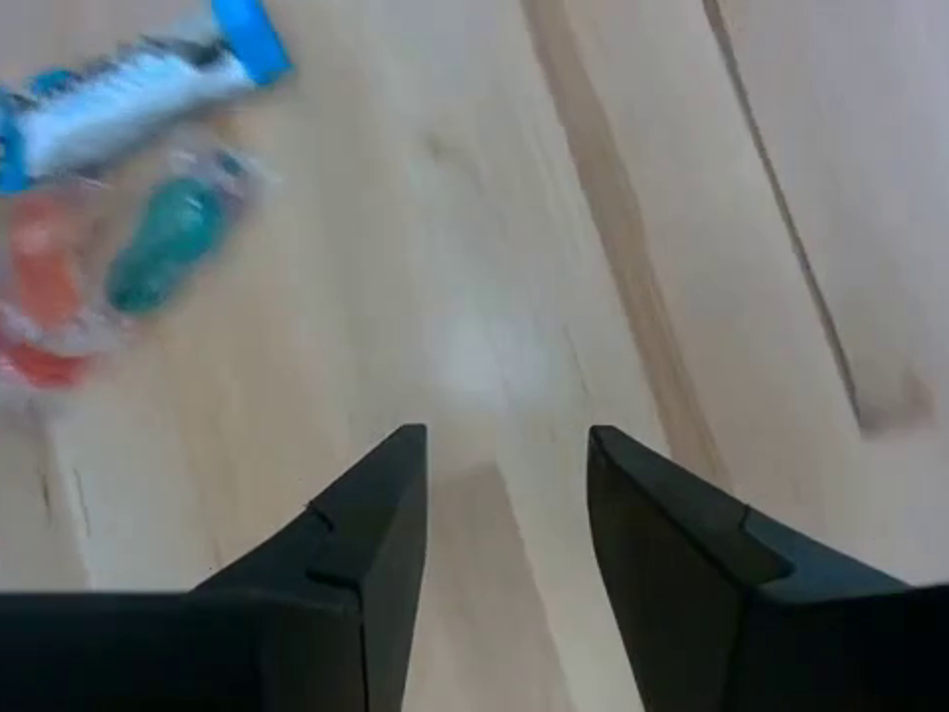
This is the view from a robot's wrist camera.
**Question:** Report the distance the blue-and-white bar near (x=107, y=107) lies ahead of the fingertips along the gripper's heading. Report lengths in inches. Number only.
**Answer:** 3.8

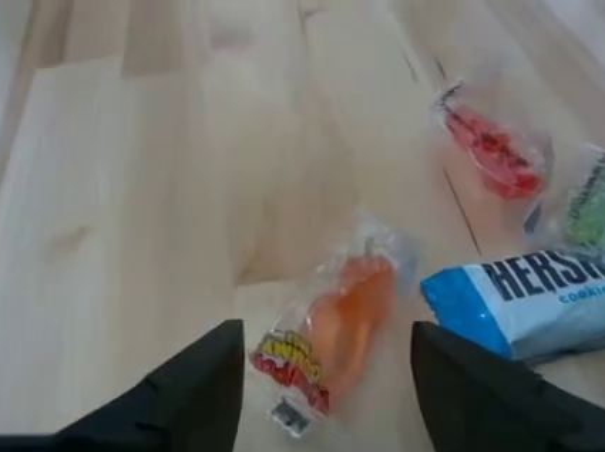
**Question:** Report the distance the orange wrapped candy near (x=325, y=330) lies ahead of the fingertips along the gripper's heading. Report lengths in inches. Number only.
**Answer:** 0.4

